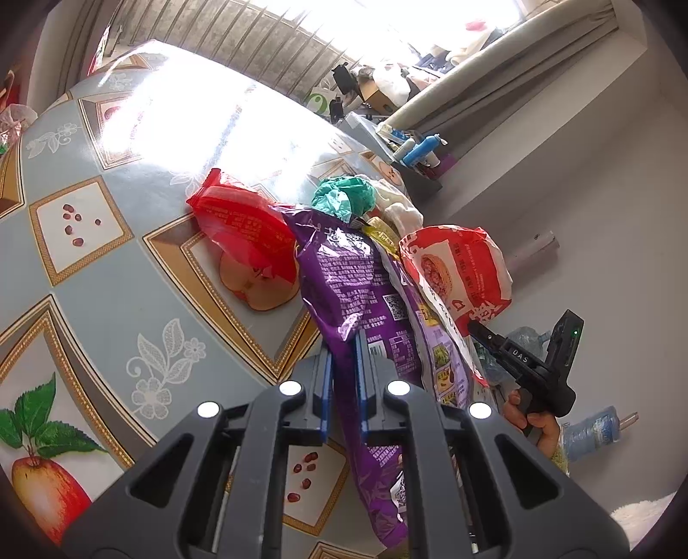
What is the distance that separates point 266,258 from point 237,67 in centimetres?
221.5

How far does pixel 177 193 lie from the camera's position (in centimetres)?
17.0

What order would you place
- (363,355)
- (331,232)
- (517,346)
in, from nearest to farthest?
(363,355), (331,232), (517,346)

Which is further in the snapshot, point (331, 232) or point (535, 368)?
point (535, 368)

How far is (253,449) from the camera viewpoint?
0.051 meters

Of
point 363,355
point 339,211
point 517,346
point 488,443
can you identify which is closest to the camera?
point 488,443

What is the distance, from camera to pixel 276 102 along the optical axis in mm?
379

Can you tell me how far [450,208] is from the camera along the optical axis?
1.406 m

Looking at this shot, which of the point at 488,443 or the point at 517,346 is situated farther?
the point at 517,346

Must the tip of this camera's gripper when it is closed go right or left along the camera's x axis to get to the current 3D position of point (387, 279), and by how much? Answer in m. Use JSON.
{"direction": "right", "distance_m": 0.025}

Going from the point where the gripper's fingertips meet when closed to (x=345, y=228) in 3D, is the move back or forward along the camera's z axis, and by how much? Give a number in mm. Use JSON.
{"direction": "forward", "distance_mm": 27}

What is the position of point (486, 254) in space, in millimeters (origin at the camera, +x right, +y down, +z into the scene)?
(174, -23, 292)

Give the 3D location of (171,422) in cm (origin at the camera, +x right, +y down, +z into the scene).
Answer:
(-8.9, 7.6, 9.7)

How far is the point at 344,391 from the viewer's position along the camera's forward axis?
0.105m

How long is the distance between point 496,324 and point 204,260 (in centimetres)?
191.7

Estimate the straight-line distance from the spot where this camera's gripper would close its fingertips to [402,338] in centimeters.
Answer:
3.4

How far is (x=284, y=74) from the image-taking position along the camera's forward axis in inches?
65.03

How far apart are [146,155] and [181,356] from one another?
172mm

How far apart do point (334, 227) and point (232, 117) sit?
254 mm

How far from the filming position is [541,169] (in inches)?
45.69

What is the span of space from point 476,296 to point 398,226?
0.141 m

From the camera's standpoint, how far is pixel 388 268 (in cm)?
16.0

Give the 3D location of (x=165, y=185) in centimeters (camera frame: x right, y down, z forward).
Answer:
(-14.2, -7.0, 16.4)

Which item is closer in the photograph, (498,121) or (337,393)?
(337,393)

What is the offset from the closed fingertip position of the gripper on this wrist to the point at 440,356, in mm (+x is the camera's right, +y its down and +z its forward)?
(60, 17, 22)

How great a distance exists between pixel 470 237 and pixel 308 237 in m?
0.229

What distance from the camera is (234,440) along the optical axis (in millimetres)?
63
